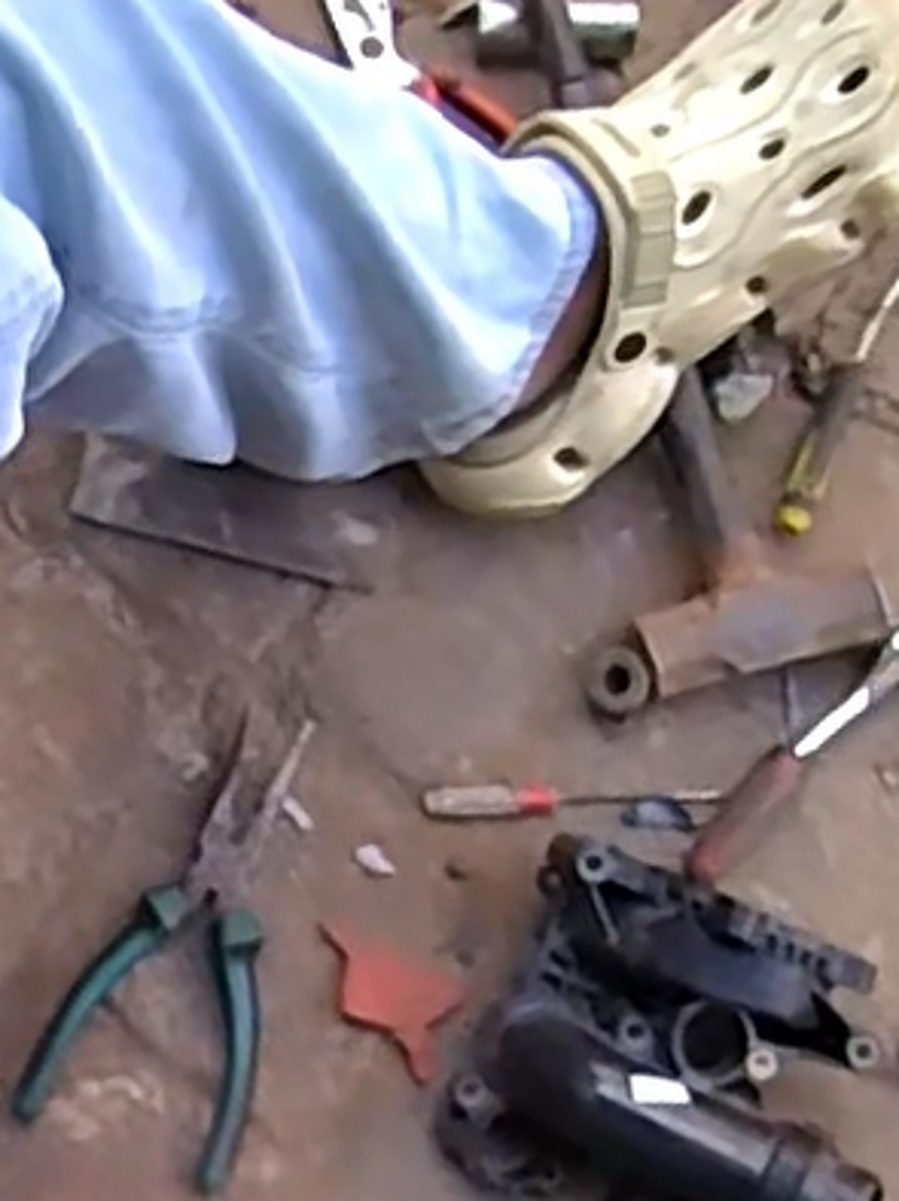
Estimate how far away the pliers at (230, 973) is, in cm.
73.0
